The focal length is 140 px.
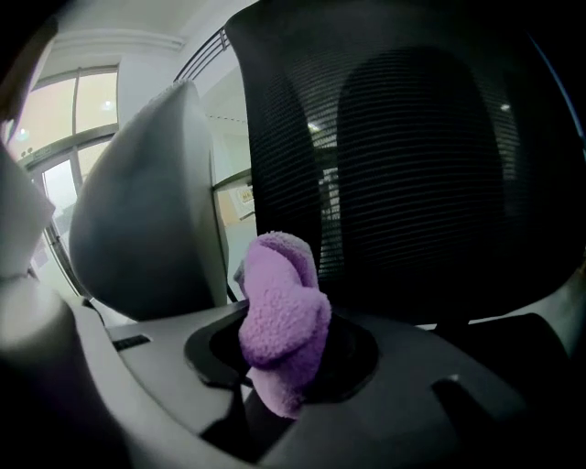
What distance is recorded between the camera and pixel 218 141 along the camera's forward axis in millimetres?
2726

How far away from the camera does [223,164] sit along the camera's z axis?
2959 millimetres

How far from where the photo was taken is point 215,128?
258.0 cm

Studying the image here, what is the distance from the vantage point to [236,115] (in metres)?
2.70

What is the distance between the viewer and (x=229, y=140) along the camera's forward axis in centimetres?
297.6

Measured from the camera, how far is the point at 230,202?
10.509 ft

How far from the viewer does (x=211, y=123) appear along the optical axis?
96.81 inches

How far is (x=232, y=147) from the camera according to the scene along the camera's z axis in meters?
3.10

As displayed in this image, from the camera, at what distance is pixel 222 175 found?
2987 mm
